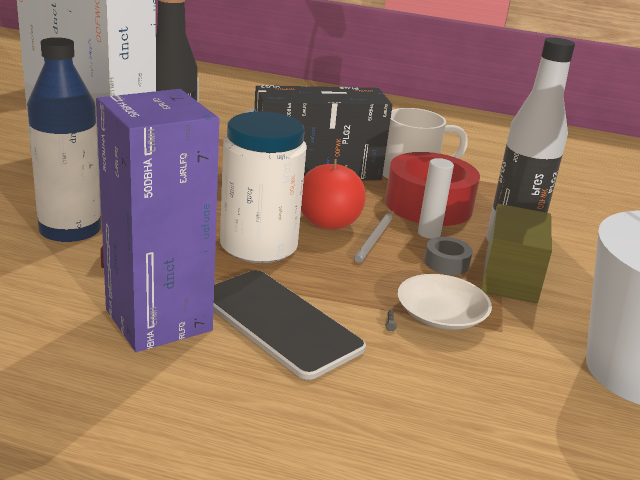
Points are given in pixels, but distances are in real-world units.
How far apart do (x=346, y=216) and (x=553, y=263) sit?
23.5 centimetres

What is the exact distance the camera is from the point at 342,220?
0.860 meters

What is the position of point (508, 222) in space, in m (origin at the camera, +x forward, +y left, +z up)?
(0.806, -0.193, 0.018)

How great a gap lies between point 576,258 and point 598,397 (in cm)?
24.8

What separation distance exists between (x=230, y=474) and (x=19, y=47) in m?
1.069

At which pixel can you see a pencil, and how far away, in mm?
(373, 237), 863 mm

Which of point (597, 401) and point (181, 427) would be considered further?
point (597, 401)

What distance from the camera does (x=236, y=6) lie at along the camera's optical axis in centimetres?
134.2

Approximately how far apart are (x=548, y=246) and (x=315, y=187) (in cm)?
25.0

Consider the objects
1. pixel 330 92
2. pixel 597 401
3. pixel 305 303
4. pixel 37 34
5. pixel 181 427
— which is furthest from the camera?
pixel 330 92

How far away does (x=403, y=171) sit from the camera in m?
0.932

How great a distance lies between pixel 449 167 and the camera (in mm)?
852

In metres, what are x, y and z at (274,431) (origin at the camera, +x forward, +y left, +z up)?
(0.598, 0.035, -0.145)

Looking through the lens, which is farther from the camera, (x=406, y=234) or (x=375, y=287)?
(x=406, y=234)

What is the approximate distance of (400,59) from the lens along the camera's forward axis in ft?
4.291

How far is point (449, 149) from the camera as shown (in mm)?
1141

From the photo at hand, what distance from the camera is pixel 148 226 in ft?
2.018

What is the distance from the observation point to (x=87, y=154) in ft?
2.570
